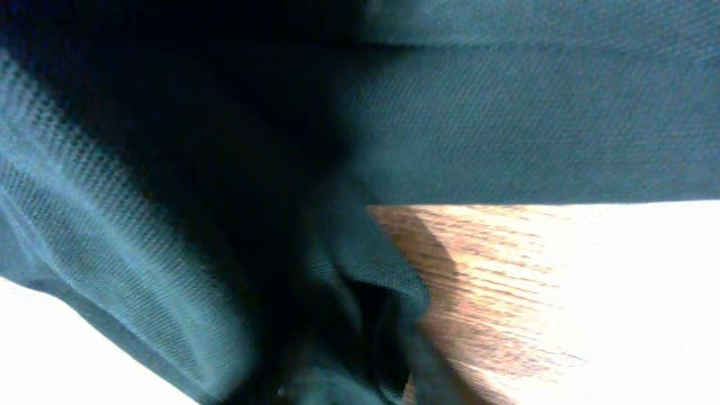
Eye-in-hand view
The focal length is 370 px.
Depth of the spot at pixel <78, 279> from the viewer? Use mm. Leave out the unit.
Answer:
108
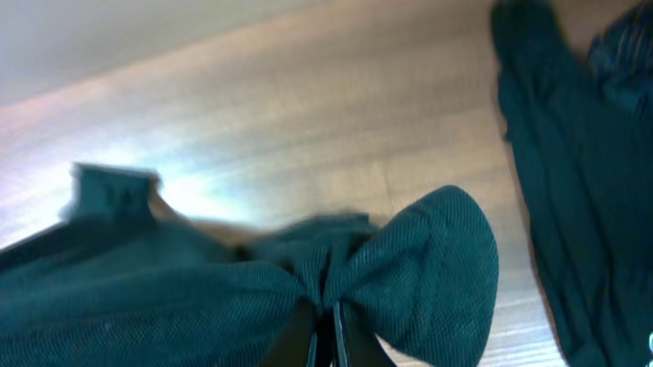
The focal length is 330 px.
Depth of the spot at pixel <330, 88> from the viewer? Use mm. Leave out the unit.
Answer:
514
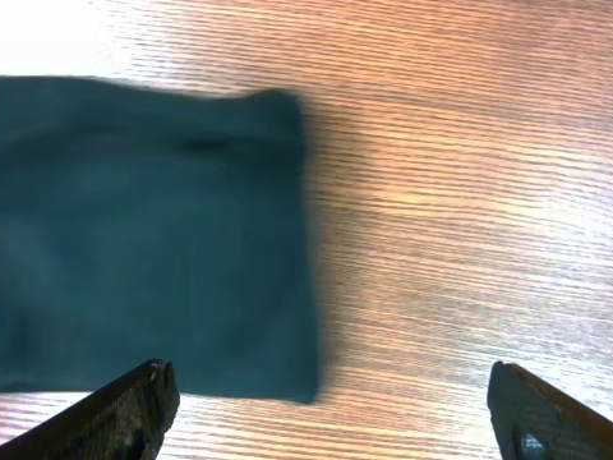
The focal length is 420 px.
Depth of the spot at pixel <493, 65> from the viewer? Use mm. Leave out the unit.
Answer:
187
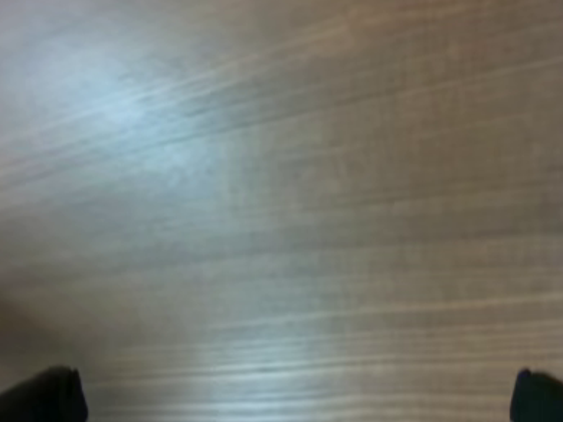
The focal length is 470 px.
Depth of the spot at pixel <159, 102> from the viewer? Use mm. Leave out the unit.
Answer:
242
